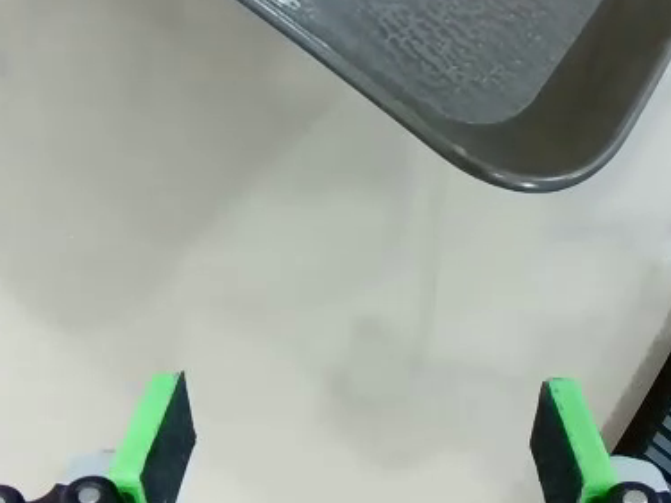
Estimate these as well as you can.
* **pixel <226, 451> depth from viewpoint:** 0.253m
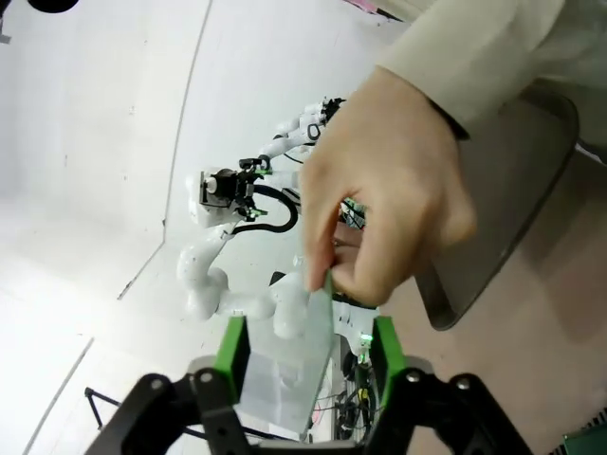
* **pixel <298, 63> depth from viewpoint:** 2.915m
